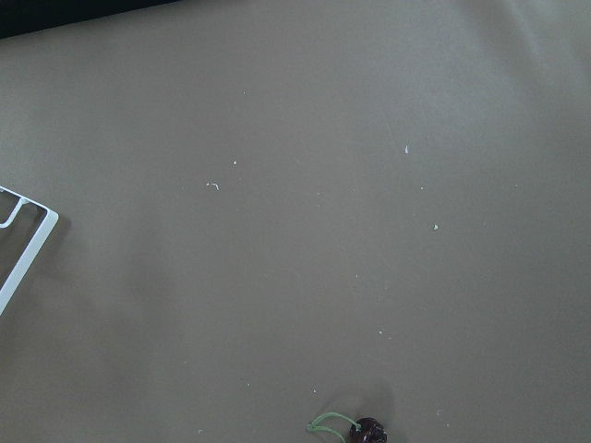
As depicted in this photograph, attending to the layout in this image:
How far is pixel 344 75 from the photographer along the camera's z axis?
0.39 m

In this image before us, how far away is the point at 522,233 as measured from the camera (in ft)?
1.15

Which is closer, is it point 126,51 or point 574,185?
point 574,185

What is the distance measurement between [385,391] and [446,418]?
0.154 ft

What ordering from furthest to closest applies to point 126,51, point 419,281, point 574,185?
point 126,51
point 574,185
point 419,281

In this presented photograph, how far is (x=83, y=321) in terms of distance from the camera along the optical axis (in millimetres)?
326

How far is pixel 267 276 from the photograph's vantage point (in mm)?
337

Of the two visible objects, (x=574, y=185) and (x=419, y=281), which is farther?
(x=574, y=185)

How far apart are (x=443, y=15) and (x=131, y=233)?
348 mm

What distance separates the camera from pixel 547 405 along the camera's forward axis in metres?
0.31

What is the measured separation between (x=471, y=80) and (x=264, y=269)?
0.25 meters

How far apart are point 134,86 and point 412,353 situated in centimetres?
32.5

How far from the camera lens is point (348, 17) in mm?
406

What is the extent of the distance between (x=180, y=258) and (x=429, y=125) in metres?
0.24

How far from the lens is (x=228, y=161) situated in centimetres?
36.3

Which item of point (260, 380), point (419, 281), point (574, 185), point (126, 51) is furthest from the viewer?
point (126, 51)

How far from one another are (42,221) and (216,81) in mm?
187

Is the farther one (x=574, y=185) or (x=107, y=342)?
(x=574, y=185)

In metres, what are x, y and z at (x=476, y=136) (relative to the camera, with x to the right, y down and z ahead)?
(0.157, -0.077, 0.374)

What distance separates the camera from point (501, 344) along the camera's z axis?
32.6 cm

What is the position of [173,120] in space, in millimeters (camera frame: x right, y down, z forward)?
(-107, -90, 373)

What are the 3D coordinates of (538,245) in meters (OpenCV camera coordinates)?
(0.197, 0.018, 0.348)

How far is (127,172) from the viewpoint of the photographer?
36.0 centimetres
